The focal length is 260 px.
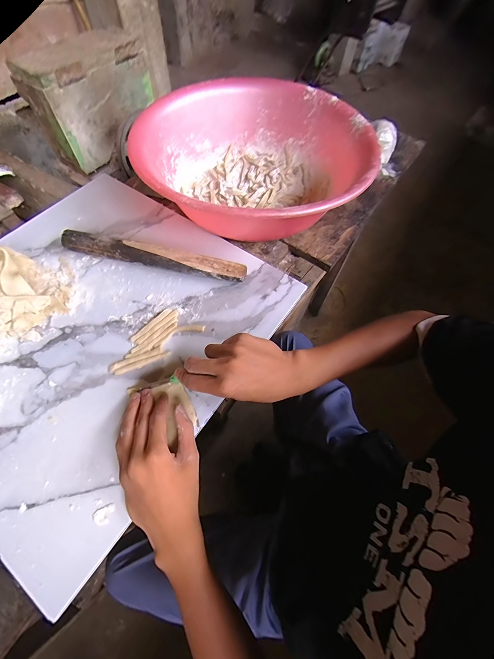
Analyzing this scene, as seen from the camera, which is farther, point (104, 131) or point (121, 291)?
point (104, 131)

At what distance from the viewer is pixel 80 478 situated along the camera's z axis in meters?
0.304

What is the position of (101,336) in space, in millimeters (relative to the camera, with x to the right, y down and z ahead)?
(-214, 10, 387)

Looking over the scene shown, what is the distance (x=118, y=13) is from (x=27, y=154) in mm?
776

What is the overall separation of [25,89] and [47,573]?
3.355 feet

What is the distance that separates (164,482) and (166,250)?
0.330 metres

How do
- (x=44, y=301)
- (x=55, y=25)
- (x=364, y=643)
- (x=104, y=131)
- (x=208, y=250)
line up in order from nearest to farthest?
(x=364, y=643)
(x=44, y=301)
(x=208, y=250)
(x=104, y=131)
(x=55, y=25)

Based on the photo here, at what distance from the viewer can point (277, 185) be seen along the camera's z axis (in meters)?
0.562

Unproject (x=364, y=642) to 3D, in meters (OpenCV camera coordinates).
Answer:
(0.114, 0.303, 0.254)

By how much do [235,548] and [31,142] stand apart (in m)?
1.820

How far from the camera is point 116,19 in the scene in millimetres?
1262

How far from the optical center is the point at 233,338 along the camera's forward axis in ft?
1.034

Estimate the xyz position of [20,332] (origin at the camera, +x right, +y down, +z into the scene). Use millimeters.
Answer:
(-328, 5, 379)

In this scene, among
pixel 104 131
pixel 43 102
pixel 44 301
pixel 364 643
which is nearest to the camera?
pixel 364 643

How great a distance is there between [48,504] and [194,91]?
2.369ft

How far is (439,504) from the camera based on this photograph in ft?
0.920

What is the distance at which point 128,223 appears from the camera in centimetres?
49.8

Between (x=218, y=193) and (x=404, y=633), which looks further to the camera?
(x=218, y=193)

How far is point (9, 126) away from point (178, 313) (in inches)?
59.21

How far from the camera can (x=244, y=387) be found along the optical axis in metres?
0.281

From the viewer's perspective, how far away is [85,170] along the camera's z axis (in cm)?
81.0

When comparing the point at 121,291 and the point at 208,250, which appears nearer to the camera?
the point at 121,291

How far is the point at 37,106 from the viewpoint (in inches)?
27.79
